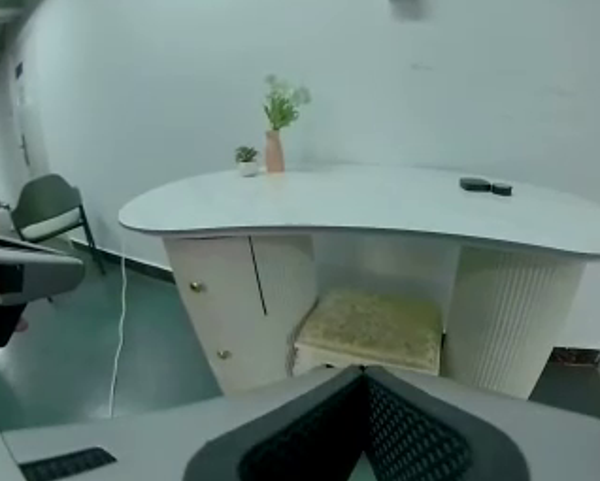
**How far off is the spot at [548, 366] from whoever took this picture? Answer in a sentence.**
The range from the camera to the spot at [548, 366] is 73.3 cm.

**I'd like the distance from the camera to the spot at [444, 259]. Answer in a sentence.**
In this image, the depth of the spot at [444, 259] is roughly 82.0 cm.

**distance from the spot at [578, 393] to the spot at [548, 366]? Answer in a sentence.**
The distance separating the spot at [578, 393] and the spot at [548, 366] is roughly 15.7 cm.

